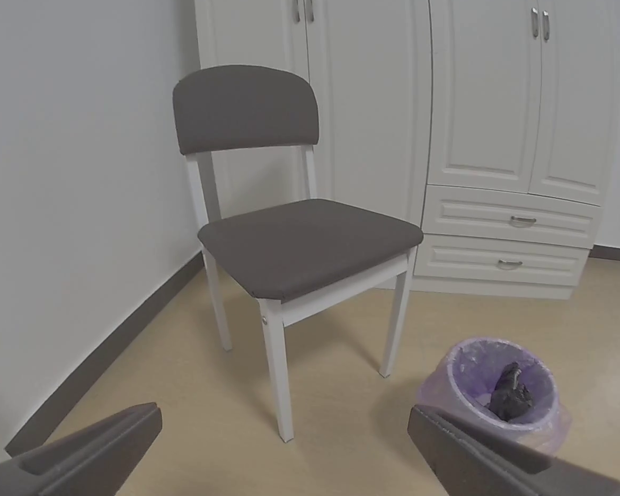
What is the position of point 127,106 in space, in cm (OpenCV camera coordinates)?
(-63.3, -52.4, 79.7)

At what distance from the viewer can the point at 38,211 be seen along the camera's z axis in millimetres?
510

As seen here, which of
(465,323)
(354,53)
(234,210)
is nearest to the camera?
(354,53)

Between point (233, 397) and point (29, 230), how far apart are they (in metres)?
0.707

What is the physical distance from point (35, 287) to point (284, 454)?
29.84 inches

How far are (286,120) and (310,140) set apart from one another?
0.321 ft

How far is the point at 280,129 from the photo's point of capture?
0.687 m

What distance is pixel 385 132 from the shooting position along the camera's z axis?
89.2cm

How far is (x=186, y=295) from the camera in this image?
3.699 feet

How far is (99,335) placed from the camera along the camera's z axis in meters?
0.702

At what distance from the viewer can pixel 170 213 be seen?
3.573 ft

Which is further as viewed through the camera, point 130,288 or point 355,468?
point 130,288

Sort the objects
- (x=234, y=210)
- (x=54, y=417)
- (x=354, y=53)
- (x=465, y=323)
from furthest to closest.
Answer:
(x=234, y=210), (x=465, y=323), (x=354, y=53), (x=54, y=417)

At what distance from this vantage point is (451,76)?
0.775m

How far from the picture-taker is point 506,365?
489mm

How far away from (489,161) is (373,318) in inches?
27.42

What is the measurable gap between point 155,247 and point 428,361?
107.3 centimetres

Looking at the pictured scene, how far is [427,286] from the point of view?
1.111 meters

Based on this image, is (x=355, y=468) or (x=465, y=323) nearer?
(x=355, y=468)

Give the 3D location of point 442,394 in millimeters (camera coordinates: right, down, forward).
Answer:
(245, 257, 430)

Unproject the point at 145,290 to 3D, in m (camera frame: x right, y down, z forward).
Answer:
(-0.633, 0.156, 0.939)

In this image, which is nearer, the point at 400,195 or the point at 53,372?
the point at 53,372

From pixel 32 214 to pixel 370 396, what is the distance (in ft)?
3.339
